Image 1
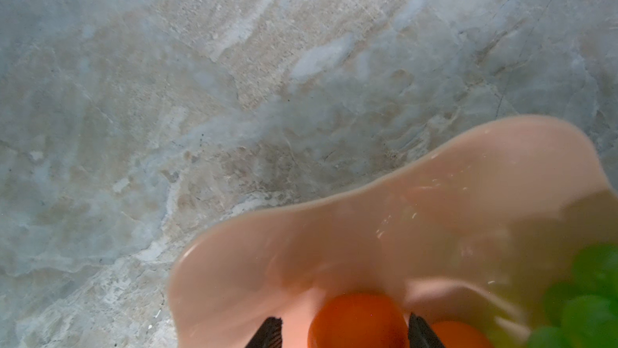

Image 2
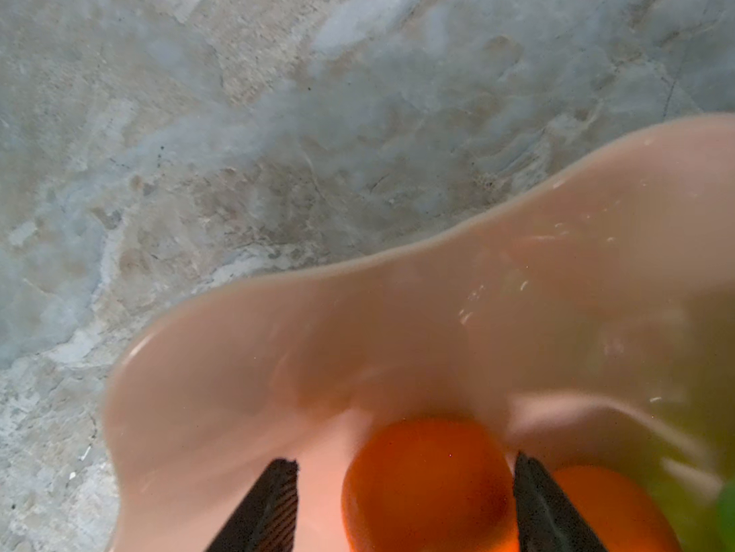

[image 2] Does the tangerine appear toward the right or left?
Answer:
Right
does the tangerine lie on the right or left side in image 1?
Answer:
Right
